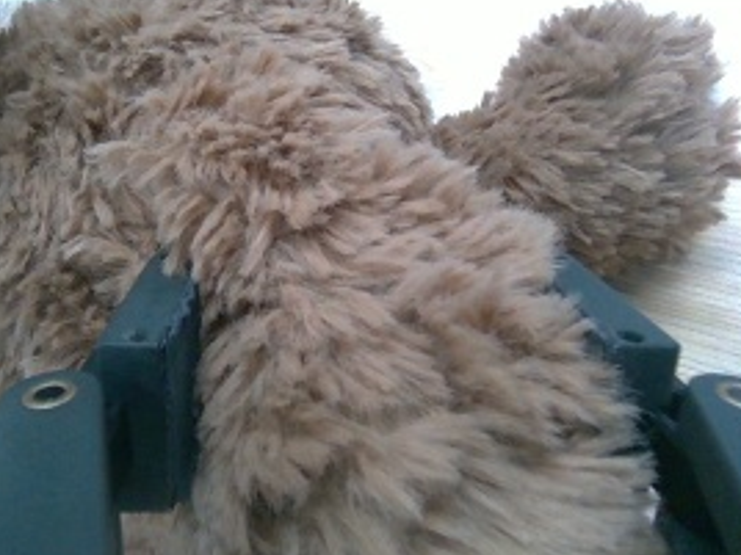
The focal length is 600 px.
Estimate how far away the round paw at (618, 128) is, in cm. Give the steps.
Real span ≈ 6.8 cm
Endpoints: (528, 39), (712, 222)
Span in pixels = √((712 − 528)² + (222 − 39)²) = 260 px
Distance from the camera = focal length × real span ÷ span in pixels = 600 × 6.8 ÷ 260 = 15.7 cm
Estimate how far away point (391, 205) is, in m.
0.088
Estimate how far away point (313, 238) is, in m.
0.085
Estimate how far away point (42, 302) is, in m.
0.100
